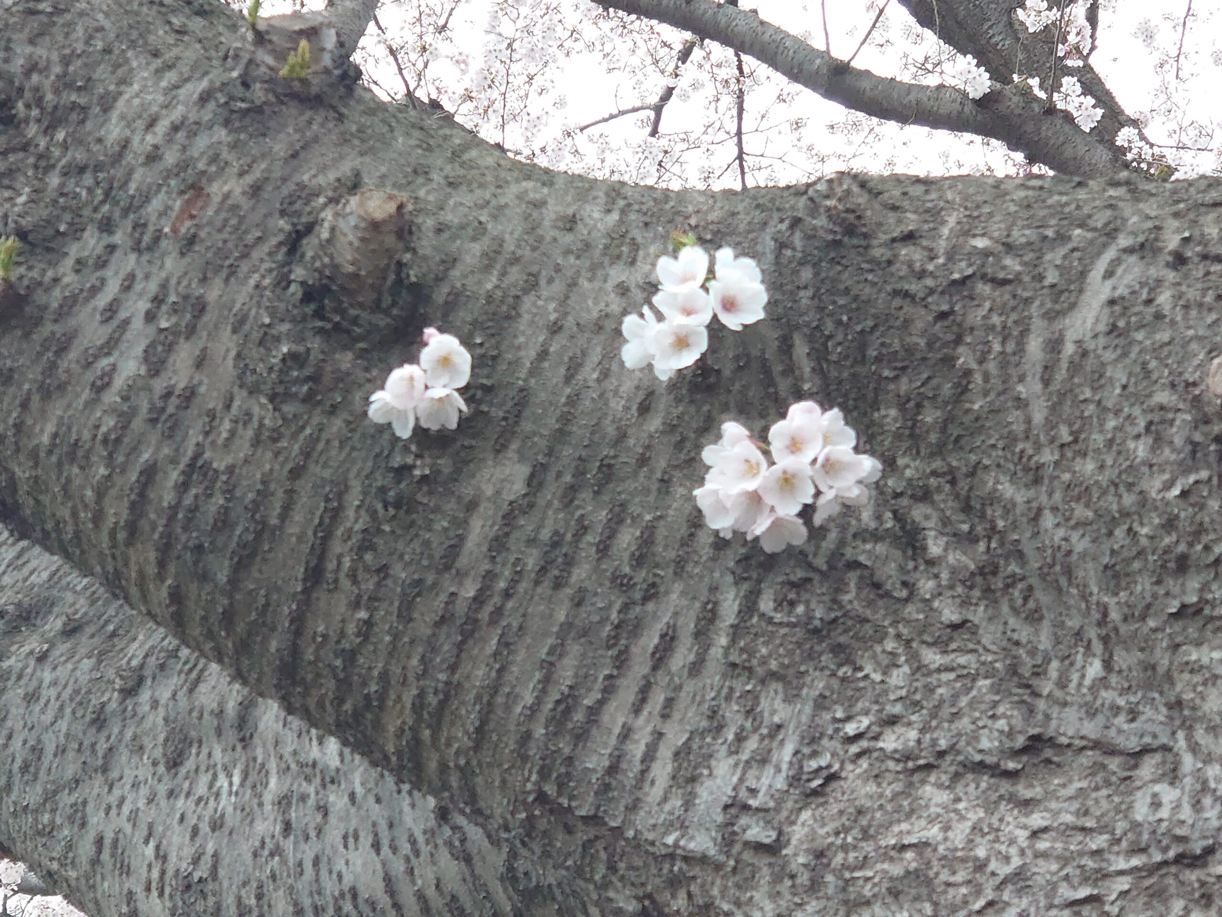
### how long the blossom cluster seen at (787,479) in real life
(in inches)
4.0 in.

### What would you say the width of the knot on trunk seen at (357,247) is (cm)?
5.4 cm.

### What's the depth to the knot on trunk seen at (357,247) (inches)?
26.3 in.

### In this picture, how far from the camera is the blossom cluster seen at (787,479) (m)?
0.630 m.

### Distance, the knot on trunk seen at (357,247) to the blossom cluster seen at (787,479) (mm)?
293 mm.

